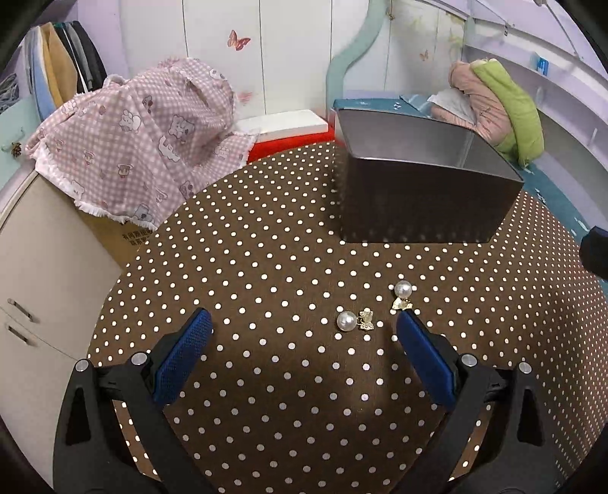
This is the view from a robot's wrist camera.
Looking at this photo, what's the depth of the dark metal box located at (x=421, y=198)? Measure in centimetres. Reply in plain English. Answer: The dark metal box located at (x=421, y=198) has a depth from the camera of 13.2 centimetres.
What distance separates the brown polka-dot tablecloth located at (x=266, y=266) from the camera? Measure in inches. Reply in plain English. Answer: The brown polka-dot tablecloth located at (x=266, y=266) appears at a camera distance of 6.1 inches.
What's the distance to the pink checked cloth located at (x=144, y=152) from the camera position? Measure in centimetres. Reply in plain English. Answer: The distance from the camera to the pink checked cloth located at (x=144, y=152) is 48.0 centimetres.
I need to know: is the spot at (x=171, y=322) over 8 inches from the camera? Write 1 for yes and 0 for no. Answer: 0
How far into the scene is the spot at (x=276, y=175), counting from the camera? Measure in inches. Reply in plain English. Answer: The range from the camera to the spot at (x=276, y=175) is 8.9 inches.
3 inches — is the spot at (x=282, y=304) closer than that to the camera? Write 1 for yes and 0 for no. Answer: 0
